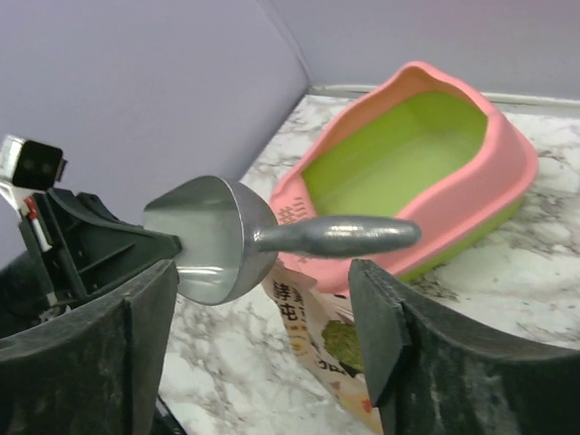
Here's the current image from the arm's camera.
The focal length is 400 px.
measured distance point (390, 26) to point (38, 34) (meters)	0.585
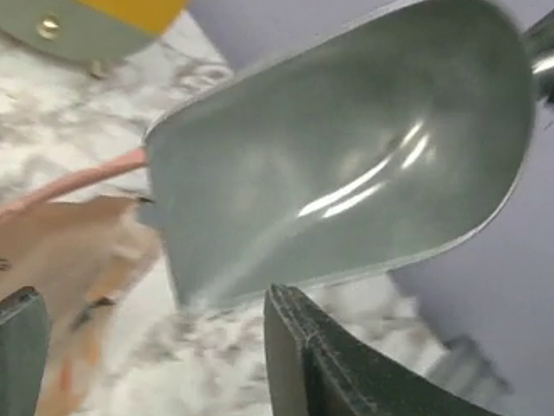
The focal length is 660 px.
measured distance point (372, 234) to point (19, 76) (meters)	0.572
